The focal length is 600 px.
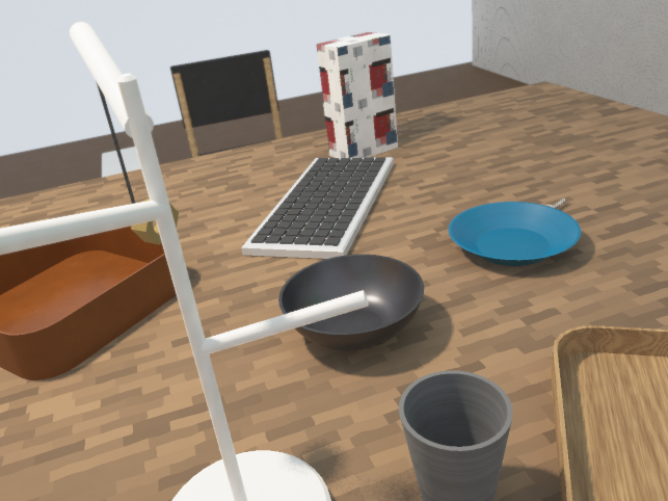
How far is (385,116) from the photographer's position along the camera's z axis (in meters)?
0.98

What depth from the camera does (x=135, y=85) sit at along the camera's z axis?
256 millimetres

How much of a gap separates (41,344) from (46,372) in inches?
1.25

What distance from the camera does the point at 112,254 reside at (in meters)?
0.78

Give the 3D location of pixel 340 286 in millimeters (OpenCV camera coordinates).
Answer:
(6, 37, 615)

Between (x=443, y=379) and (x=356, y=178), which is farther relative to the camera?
(x=356, y=178)

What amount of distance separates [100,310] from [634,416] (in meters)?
0.48

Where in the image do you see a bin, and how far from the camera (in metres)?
(54,293), 0.701 metres

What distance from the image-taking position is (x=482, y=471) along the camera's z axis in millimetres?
354

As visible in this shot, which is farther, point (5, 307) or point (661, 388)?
point (5, 307)

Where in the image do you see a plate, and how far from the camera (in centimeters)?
(514,232), 70.3 centimeters

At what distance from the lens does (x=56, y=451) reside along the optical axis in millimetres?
481

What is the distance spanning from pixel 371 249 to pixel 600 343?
28.7 centimetres

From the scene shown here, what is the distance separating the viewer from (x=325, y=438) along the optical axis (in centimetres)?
46.1

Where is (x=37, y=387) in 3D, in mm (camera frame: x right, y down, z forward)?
(-275, 127, 556)

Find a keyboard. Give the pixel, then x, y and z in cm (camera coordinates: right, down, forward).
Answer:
(321, 210), at (-1.7, -5.3, 78.7)

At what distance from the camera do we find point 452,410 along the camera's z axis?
405 millimetres

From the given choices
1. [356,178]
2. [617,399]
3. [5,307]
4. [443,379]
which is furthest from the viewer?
[356,178]

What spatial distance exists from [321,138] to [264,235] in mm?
416

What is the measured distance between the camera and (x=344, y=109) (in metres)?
0.93

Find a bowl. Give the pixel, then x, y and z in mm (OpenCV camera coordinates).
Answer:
(349, 277), at (16, 27, 617)
